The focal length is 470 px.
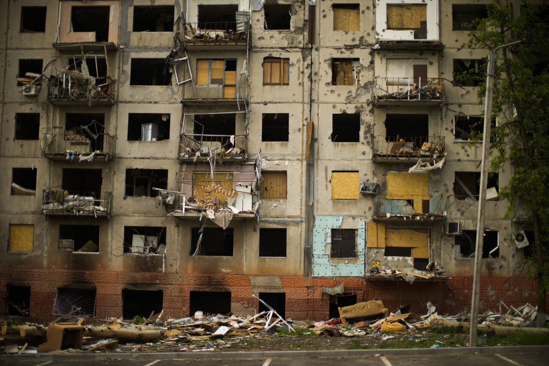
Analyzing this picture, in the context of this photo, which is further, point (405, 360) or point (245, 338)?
point (245, 338)

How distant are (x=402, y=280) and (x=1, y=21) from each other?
24.2 metres

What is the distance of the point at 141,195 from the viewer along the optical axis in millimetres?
23953

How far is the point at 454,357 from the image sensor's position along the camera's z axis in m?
14.7

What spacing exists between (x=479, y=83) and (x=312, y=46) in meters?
8.19

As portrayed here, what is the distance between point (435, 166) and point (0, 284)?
21.8 m

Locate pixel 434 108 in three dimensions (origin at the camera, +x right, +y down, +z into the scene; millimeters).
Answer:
(7904, -3682, 23188)

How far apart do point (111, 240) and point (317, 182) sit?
34.7ft

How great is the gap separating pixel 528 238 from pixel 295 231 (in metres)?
11.3

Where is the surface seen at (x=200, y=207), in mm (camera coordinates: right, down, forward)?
(-3463, 1171, 22125)

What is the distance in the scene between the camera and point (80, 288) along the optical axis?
23.1m

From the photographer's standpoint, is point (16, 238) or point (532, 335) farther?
point (16, 238)

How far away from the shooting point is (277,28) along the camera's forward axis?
26016 mm

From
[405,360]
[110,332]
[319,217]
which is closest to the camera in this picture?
[405,360]

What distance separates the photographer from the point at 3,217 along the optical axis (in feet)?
77.7

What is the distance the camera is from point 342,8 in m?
24.2

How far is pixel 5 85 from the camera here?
2447 cm

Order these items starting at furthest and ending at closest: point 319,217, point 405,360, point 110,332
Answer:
1. point 319,217
2. point 110,332
3. point 405,360

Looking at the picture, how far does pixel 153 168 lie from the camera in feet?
77.3

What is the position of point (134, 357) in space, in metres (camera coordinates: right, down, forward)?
(-4.71, 5.88, 15.82)

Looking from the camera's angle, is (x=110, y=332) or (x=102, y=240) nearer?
(x=110, y=332)

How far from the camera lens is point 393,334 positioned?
18.8 m

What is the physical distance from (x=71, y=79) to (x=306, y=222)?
13763 millimetres
